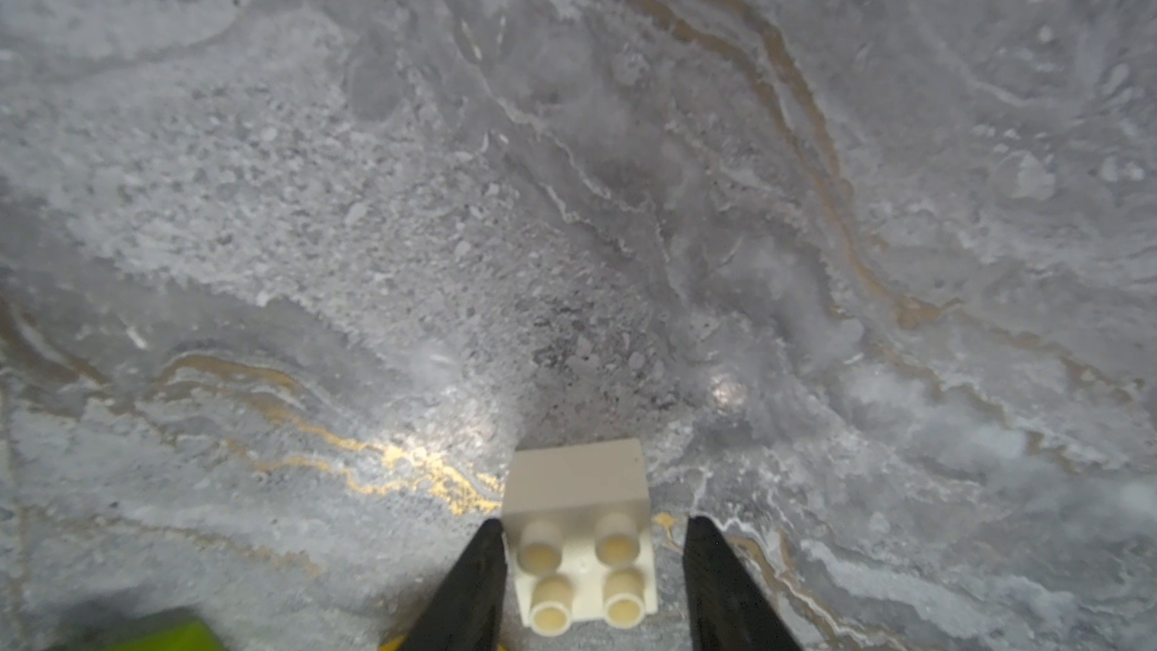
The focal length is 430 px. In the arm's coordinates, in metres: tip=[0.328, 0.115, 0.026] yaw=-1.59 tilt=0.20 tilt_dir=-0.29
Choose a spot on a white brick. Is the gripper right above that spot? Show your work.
White brick: pixel (579, 542)
Going straight down, the gripper lands at: (603, 545)
Offset right in the image: about -0.005 m
Offset up in the image: about 0.003 m
Image right, in the arm's axes = (cos(yaw), sin(yaw)) = (cos(-1.59), sin(-1.59)) = (-0.019, -1.000)
Image up, in the arm's axes = (-sin(yaw), cos(yaw)) = (1.000, -0.019)
Move = offset right * image right + offset up * image up = -0.005 * (-0.019, -1.000) + 0.003 * (1.000, -0.019) = (0.003, 0.005) m
Target = tip + move = (0.328, 0.115) + (0.003, 0.005) = (0.331, 0.120) m
Length of the move = sqrt(0.003^2 + 0.005^2) = 0.006 m
Lined up (within 0.02 m)? 0.006 < 0.02, so yes
